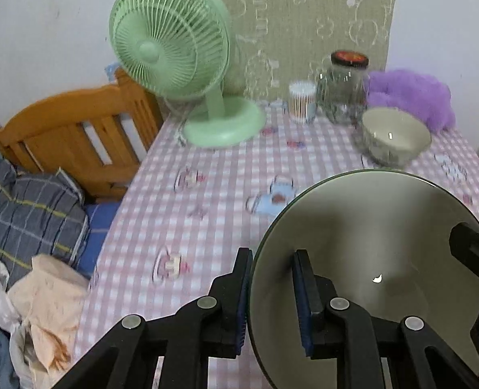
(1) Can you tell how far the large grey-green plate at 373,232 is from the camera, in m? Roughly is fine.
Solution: 0.13 meters
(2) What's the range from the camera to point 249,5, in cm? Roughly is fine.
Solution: 39 centimeters
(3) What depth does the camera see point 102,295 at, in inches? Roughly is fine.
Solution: 12 inches
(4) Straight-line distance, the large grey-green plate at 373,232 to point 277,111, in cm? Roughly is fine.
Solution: 44 centimeters
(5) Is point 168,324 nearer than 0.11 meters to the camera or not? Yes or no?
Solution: Yes
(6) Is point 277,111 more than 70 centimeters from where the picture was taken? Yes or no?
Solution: No
